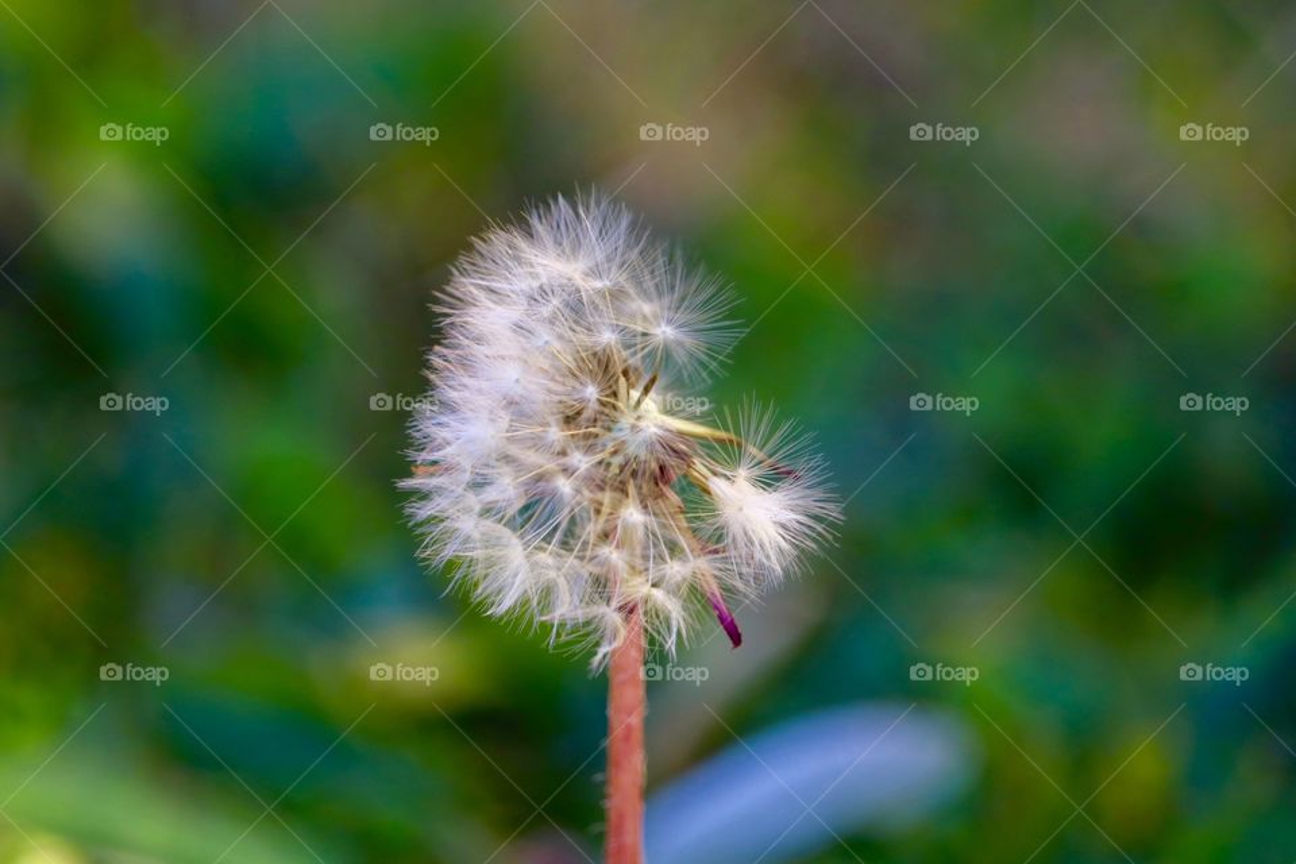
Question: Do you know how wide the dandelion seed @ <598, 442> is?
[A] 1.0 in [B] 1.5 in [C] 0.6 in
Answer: [B] 1.5 in

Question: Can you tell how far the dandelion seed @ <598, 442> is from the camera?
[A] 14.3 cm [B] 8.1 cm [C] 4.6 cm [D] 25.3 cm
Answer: [A] 14.3 cm

